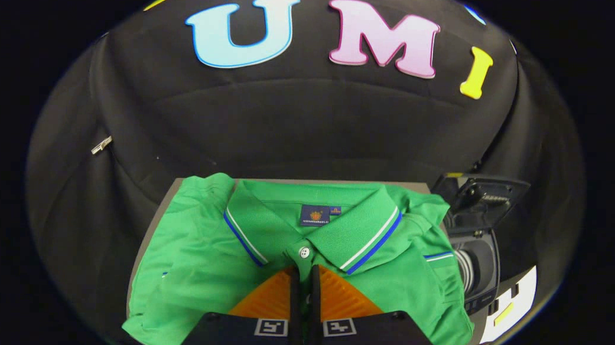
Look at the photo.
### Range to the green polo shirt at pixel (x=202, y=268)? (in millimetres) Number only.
130

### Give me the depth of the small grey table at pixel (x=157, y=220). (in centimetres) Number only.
18.5

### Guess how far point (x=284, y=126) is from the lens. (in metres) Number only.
0.654

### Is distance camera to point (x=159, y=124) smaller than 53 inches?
yes

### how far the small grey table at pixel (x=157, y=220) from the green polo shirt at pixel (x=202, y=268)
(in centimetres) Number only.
11.9

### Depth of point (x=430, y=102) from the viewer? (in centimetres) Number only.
57.7

